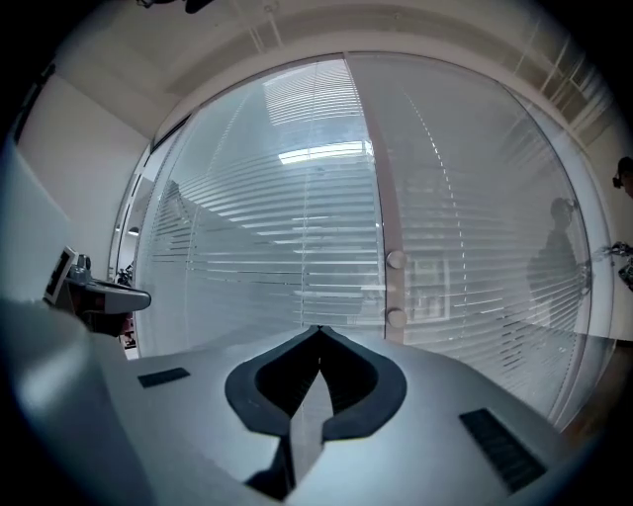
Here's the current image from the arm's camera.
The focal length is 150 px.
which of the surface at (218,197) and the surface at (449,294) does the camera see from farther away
the surface at (218,197)

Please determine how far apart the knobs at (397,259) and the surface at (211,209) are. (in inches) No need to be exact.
19 inches

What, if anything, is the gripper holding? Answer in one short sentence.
The gripper isn't holding anything.

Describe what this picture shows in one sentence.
A fisheye view past a gripper with black fingers shows glass panels with white horizontal blinds, two round knobs on the frame between them, and a person's dim reflection on the right.

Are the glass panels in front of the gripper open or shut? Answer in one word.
Shut

